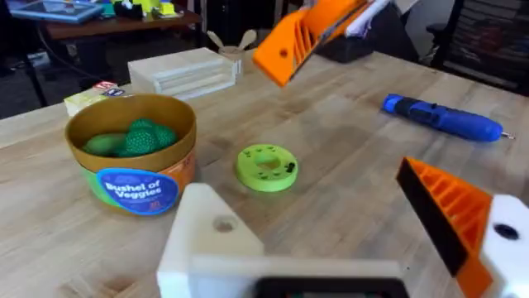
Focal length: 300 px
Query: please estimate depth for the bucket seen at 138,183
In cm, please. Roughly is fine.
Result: 31
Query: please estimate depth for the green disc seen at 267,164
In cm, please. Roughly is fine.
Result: 44
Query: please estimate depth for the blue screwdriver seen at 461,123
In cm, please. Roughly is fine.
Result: 54
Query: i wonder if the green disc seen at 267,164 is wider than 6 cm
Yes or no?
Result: yes
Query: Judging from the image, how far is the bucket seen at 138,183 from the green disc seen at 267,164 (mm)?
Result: 188
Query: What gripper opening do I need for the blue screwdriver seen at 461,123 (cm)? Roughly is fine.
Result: 4
